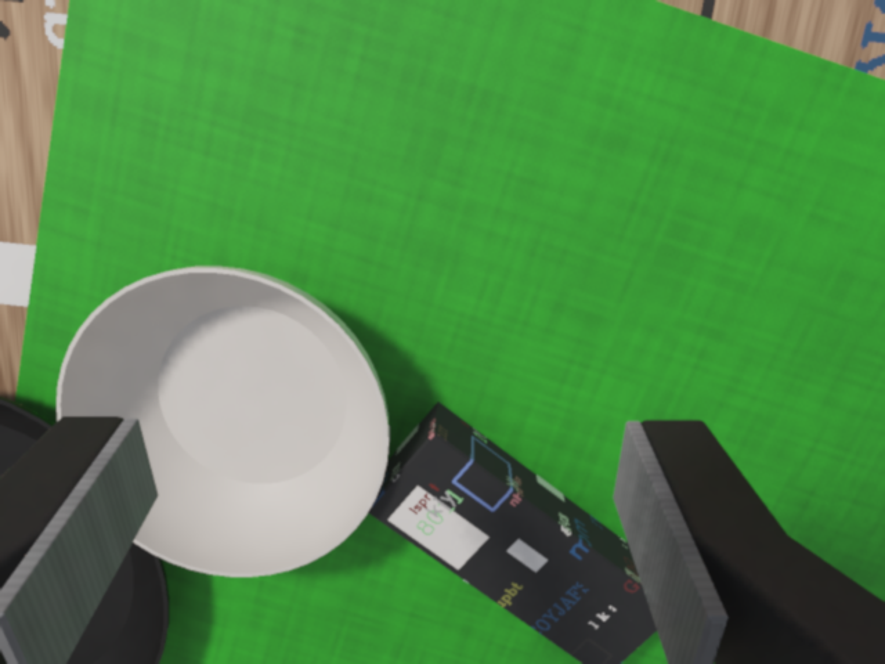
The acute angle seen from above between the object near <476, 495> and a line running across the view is 38°.
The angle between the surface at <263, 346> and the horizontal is 0°.
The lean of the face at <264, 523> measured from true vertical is 38°.
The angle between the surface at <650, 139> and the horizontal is 0°.
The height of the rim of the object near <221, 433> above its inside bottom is 0.029 m.
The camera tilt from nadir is 17°.
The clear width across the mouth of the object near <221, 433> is 0.101 m.
